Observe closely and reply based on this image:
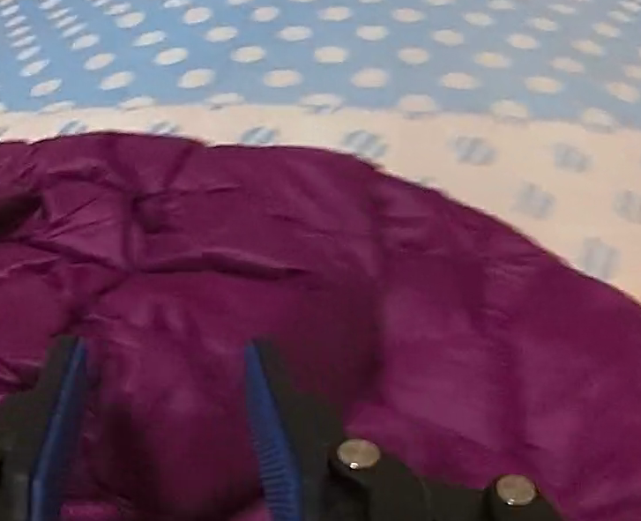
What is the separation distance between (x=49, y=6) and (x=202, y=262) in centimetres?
57.3

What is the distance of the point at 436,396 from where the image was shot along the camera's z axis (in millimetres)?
201

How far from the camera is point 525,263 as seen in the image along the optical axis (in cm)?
24.8

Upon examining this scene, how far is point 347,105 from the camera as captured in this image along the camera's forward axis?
0.366 meters

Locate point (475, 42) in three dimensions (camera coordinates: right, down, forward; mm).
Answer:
(143, -178, 427)

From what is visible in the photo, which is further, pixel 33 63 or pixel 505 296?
pixel 33 63

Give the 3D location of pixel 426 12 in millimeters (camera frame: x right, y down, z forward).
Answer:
(113, -227, 474)

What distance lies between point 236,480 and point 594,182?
10.43 inches

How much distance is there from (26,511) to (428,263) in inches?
8.21

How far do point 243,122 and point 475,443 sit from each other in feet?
0.838

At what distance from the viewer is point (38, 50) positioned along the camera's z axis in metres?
0.480

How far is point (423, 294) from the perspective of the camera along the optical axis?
0.771ft

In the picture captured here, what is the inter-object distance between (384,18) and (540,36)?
149 millimetres

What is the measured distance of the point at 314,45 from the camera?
0.433 metres

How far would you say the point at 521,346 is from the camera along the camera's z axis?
8.44 inches

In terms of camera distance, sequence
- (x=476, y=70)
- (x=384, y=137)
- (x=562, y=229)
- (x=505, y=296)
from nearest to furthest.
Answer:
(x=505, y=296), (x=562, y=229), (x=384, y=137), (x=476, y=70)

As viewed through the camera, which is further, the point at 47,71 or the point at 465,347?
the point at 47,71

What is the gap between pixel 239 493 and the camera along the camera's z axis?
6.70 inches

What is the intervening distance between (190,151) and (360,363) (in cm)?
16.0

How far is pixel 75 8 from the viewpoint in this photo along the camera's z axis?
0.565 metres

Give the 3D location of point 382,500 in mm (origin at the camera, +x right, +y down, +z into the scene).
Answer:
(11, 34, 73)

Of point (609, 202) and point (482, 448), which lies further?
point (609, 202)

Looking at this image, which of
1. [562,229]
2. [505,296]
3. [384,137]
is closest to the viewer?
[505,296]
